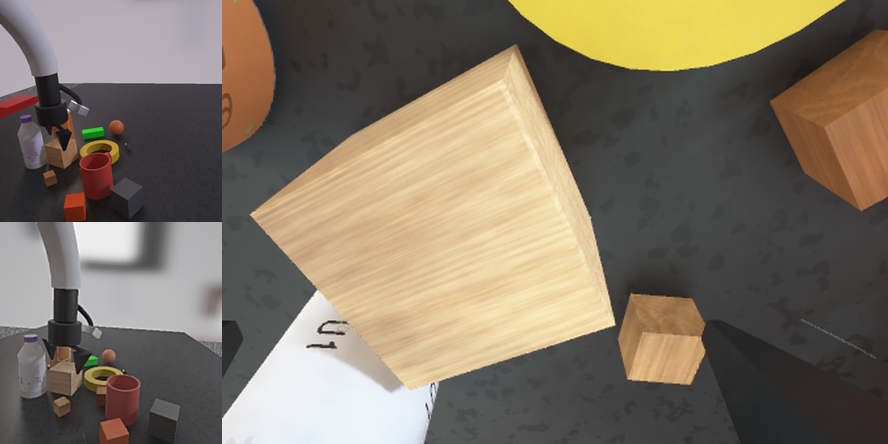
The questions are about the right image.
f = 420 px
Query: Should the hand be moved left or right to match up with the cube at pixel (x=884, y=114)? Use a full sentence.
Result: In this image, the cube at pixel (x=884, y=114) sits on the gripper's right.
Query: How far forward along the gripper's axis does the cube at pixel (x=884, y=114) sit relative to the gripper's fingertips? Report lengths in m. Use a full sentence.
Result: The cube at pixel (x=884, y=114) lies ahead of the gripper tips, along the gripper axis, by 0.03 m.
